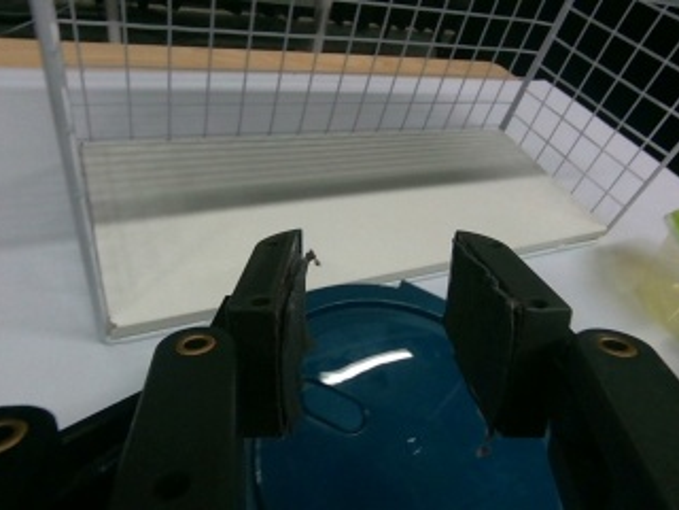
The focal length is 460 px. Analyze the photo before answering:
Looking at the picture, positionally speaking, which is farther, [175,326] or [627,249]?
[627,249]

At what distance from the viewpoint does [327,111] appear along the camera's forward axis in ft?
1.412

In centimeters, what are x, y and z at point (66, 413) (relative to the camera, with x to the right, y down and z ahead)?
(-12.0, 7.0, 20.1)

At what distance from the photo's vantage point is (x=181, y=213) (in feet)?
0.934

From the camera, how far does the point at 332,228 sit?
0.309m

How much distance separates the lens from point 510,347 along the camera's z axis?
7.7 centimetres

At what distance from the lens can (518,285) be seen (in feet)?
0.269

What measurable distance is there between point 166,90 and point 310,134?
131mm

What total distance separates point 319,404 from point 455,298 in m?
0.081

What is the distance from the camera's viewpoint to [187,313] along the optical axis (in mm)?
238

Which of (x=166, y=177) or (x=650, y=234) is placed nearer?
(x=166, y=177)

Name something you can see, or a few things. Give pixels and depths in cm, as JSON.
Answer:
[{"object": "blue lid", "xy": [385, 423], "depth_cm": 16.1}]

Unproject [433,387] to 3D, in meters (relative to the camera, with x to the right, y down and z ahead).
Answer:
(0.036, 0.051, 0.178)

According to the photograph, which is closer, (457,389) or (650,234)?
(457,389)

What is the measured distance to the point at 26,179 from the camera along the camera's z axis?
0.943 ft

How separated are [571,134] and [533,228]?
259mm

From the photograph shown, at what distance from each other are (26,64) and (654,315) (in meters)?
0.545

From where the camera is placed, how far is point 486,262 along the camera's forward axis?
0.298 ft
